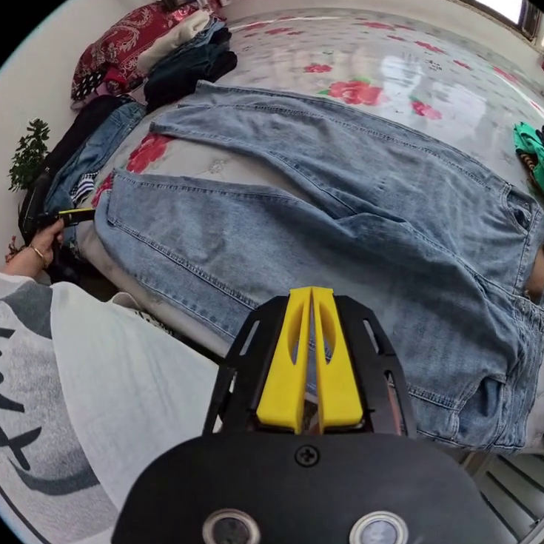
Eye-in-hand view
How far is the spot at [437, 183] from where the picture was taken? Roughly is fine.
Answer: 259 millimeters
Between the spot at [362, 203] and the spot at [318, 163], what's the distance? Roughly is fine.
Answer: 112 millimeters
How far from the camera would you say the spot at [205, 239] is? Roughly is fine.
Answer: 357 millimeters
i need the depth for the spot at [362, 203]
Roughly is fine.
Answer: 286 millimeters
